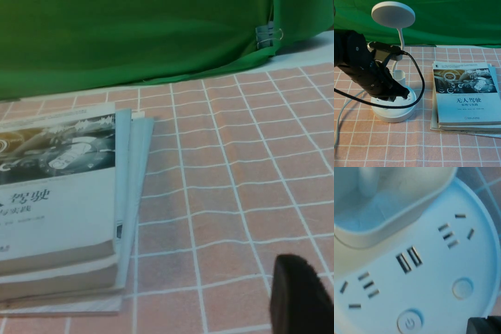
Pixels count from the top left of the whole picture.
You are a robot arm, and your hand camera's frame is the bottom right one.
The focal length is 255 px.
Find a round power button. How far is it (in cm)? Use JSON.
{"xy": [410, 322], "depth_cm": 16.3}
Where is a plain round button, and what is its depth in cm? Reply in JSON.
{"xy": [462, 288], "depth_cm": 17.1}
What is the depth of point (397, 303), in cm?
16.3
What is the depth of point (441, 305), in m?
0.17
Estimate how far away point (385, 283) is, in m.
0.16
